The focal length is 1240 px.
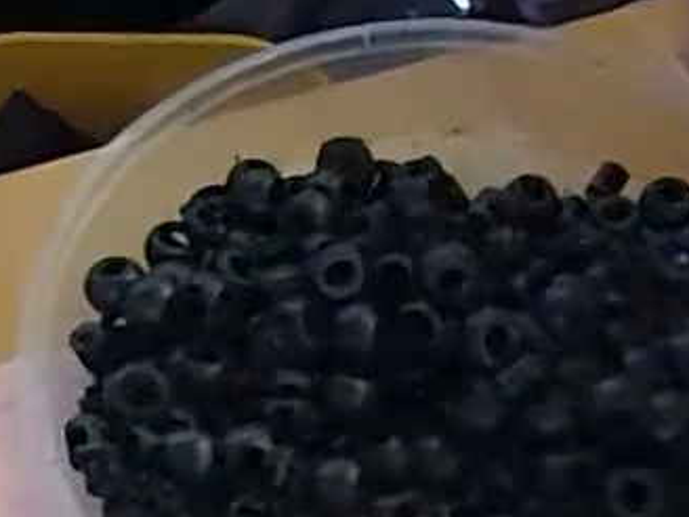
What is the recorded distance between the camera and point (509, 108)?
1.380 ft

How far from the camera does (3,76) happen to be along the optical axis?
649 millimetres

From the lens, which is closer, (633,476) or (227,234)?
(633,476)

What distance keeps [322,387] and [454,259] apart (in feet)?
0.174

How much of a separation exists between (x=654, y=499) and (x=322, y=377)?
0.306ft

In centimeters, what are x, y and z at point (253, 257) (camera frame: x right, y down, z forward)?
(-2.7, 0.0, 36.1)

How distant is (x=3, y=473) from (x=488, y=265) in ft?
0.485

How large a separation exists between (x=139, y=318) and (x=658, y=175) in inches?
6.88

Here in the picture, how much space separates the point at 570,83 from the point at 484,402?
0.126m

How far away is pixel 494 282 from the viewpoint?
1.146 feet

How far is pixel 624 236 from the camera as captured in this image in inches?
15.06

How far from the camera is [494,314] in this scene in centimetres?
34.2

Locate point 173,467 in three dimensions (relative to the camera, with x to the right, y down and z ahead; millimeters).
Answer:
(-45, 55, 323)

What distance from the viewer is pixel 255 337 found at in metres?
0.342

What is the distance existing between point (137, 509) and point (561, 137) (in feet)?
0.618

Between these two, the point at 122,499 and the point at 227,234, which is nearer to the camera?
the point at 122,499

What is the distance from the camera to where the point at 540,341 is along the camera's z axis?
13.38 inches

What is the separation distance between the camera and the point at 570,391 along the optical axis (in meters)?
0.333

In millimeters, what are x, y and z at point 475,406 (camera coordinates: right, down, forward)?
(35, 40, 331)

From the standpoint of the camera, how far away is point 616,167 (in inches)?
16.04
